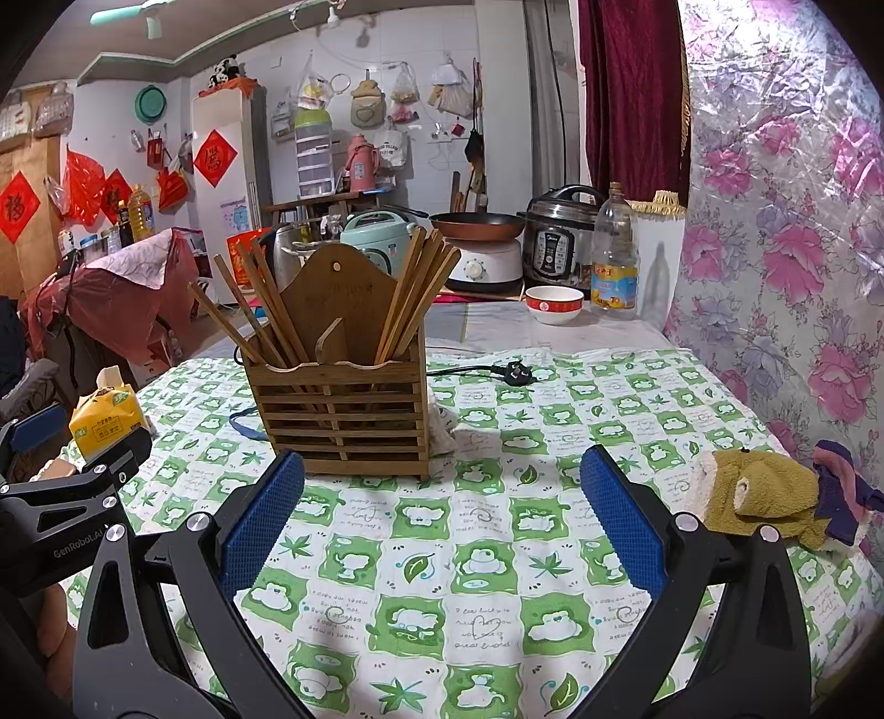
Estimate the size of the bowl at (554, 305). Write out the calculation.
Actual size ~ 11.1 cm
Edge pixels: (526, 305), (582, 305)
Size in pixels = 582 - 526 = 56 px
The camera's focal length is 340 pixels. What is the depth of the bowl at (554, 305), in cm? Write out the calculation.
Distance from the camera = focal length * actual size / size in pixels = 340 * 11.1 / 56 = 67.4 cm
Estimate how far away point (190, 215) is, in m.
2.163
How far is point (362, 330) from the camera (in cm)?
29.0
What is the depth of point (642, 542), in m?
0.062
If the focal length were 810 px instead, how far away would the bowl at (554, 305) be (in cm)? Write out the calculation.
Distance from the camera = focal length * actual size / size in pixels = 810 * 11.1 / 56 = 160.6 cm
